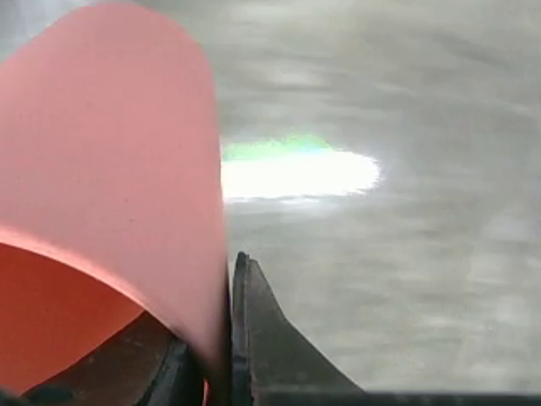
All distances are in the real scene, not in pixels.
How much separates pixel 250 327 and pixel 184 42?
12.0cm

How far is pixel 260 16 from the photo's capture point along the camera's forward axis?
36.5cm

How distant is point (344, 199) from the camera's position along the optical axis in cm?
38.4

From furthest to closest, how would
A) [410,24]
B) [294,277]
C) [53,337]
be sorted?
[294,277], [410,24], [53,337]

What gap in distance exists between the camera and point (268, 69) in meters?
0.374

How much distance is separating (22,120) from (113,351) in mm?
50

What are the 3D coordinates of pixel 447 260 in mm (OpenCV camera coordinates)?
(99, 32, 376)

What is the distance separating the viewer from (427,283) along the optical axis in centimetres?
38.4

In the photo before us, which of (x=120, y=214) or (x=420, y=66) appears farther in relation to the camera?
(x=420, y=66)

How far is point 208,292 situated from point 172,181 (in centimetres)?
2.6

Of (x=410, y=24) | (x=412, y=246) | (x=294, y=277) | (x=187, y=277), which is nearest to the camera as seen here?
(x=187, y=277)

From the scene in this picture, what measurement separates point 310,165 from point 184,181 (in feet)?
0.852

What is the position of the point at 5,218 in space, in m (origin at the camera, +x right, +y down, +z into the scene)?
(-0.037, 0.002, 0.091)

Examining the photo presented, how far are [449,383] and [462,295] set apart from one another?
0.193 feet

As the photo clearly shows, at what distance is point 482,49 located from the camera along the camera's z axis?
1.098 feet

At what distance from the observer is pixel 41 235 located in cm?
9.1

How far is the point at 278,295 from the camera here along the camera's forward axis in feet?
1.374

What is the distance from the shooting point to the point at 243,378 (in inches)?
3.24

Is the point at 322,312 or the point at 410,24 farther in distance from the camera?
the point at 322,312

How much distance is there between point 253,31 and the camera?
1.211 ft

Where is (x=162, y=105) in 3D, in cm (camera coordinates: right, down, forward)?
(-2.4, -2.2, 14.8)

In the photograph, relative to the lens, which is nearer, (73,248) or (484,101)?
(73,248)

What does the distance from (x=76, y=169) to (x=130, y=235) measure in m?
0.016
